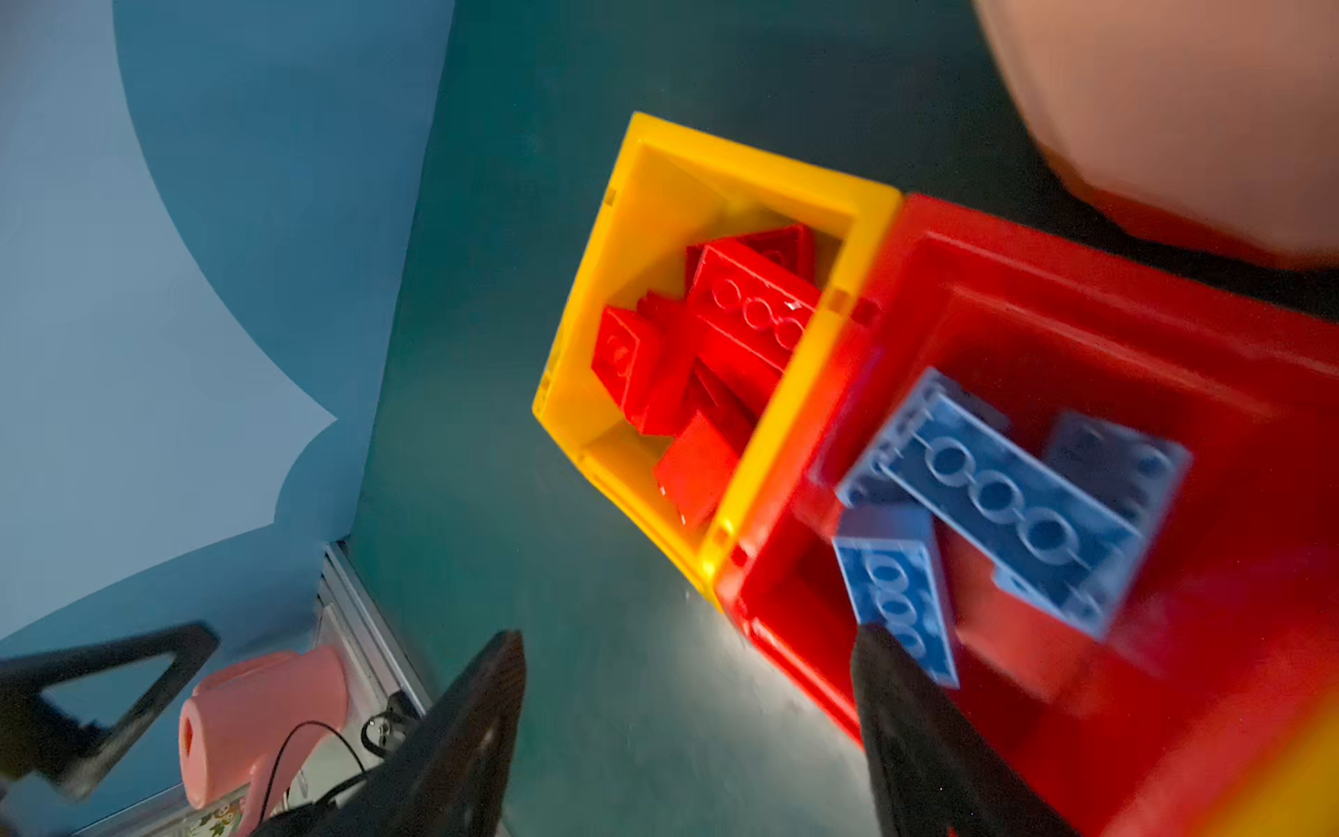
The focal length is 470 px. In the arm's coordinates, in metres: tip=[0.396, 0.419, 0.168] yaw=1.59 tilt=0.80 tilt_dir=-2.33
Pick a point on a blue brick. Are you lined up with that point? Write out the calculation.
Blue brick: pixel (886, 545)
Going straight down, the gripper lands at: (860, 523)
Gap right in the image ≈ 0.022 m
Gap up in the image ≈ 0.004 m
Image right, in the arm's axes = (cos(yaw), sin(yaw)) = (cos(1.59), sin(1.59)) = (-0.019, 1.000)
Image up, in the arm's axes = (-sin(yaw), cos(yaw)) = (-1.000, -0.019)
Move = gap right × image right + gap up × image up = 0.022 × (-0.019, 1.000) + 0.004 × (-1.000, -0.019) = (-0.004, 0.022) m
Goal = tip + move = (0.396, 0.419) + (-0.004, 0.022) = (0.392, 0.441) m
Length of the move = √((-0.004)² + 0.022²) = 0.022 m
Lined up (within 0.02 m)? 0.022 ≥ 0.02, so no
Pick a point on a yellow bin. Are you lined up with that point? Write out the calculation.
Yellow bin: pixel (727, 176)
Going straight down, the gripper lands at: (860, 523)
Gap right in the image ≈ -0.026 m
Gap up in the image ≈ 0.132 m
Image right, in the arm's axes = (cos(yaw), sin(yaw)) = (cos(1.59), sin(1.59)) = (-0.019, 1.000)
Image up, in the arm's axes = (-sin(yaw), cos(yaw)) = (-1.000, -0.019)
Move = gap right × image right + gap up × image up = -0.026 × (-0.019, 1.000) + 0.132 × (-1.000, -0.019) = (-0.132, -0.029) m
Goal = tip + move = (0.396, 0.419) + (-0.132, -0.029) = (0.264, 0.390) m
Length of the move = √((-0.132)² + (-0.029)²) = 0.135 m
Lined up (within 0.02 m)? 0.135 ≥ 0.02, so no
